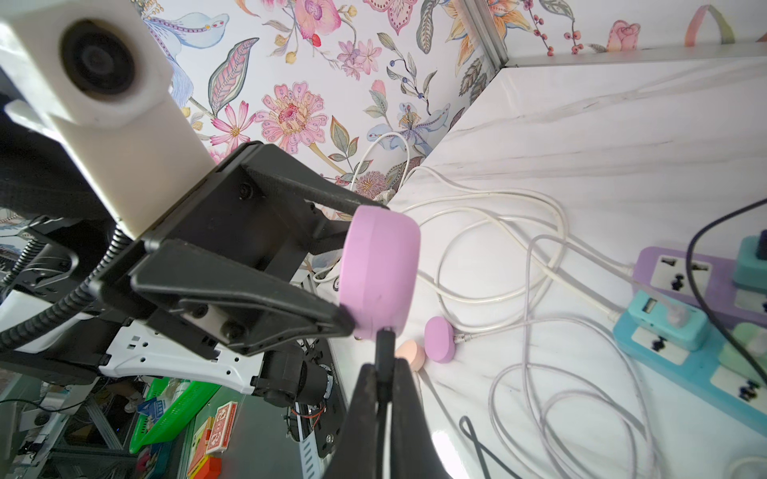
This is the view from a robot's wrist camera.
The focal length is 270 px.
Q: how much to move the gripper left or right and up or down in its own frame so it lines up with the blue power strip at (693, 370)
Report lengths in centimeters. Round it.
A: It's 26 centimeters right and 11 centimeters down in the gripper's frame.
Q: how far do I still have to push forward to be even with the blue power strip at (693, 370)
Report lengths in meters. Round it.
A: It's 0.09 meters.
